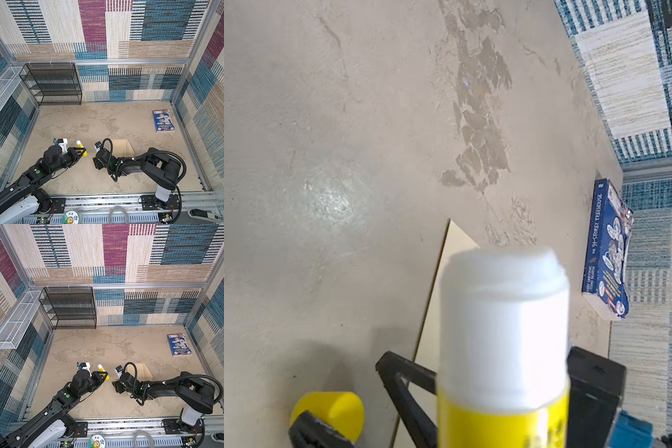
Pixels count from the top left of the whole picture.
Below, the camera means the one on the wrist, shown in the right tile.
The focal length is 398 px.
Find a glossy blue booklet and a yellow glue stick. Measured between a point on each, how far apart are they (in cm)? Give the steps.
Glossy blue booklet: at (608, 254), depth ≈ 65.9 cm
Yellow glue stick: at (502, 414), depth ≈ 6.7 cm
Difference across the image ≈ 18.5 cm
Depth difference = 65.9 − 6.7 = 59.2 cm
Total distance = √(difference across the image² + depth difference²) = √(18.5² + 59.2²) = 62.0 cm
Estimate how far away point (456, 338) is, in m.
0.067
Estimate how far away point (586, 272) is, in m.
0.630
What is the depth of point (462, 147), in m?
0.354
